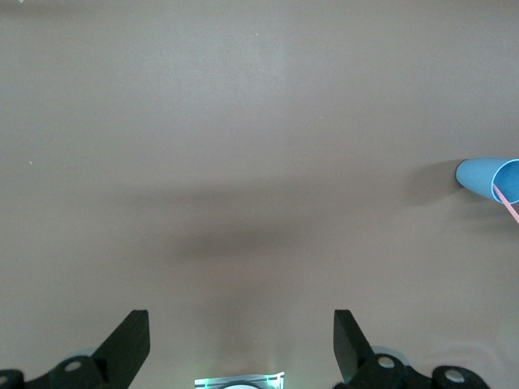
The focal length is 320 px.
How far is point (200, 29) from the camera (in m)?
0.495
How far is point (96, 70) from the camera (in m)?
0.495
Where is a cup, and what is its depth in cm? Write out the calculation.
Location: (486, 175)
Endpoints: (487, 158), (487, 198)
Size in the image = 198 - 158 = 40 px
Real size ~ 7.2 cm
Distance from the camera = focal length * real size / size in the image = 320 * 7.2 / 40 = 57.6 cm
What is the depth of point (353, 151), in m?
0.578
